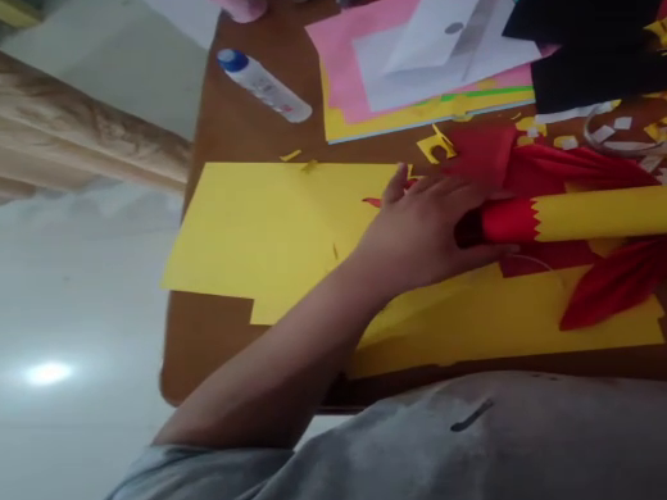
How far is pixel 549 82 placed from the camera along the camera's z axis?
14.31 inches

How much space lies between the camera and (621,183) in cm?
31.0

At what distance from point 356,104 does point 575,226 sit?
0.32 meters

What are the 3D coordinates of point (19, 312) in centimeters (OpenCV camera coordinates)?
(-145.5, 38.0, 255.6)

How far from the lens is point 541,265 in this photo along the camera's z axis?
32.9 centimetres

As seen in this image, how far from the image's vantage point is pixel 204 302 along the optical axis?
20.35 inches

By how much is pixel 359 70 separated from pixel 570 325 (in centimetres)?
45.0

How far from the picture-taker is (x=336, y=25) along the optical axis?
1.636 ft

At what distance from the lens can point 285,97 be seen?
0.47 m

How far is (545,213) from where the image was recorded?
0.30 m

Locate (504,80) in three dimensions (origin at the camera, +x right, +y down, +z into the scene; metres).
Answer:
(0.184, -0.249, 0.392)

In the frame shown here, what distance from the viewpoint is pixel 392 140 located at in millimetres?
445

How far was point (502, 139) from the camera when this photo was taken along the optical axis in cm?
38.1

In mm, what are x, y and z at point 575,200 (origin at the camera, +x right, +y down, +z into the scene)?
(193, -51, 286)

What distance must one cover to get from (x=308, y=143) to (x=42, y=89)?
487 mm

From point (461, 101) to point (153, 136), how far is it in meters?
0.66
